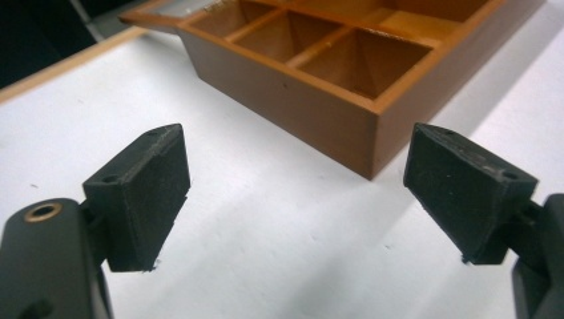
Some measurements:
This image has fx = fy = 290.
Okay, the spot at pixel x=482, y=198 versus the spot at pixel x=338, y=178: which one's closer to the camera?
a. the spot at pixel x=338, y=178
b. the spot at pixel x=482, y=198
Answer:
b
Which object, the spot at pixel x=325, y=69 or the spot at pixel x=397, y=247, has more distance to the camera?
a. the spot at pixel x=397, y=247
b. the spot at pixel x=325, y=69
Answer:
b
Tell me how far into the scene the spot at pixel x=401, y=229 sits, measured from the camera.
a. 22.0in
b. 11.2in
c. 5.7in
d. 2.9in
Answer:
c
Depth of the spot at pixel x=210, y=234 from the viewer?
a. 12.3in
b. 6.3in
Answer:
b
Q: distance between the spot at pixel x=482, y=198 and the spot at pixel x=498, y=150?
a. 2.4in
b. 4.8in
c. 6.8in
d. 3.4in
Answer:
b
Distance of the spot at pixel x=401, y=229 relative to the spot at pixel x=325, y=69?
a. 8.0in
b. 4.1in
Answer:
b
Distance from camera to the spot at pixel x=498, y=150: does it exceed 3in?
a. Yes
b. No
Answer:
a
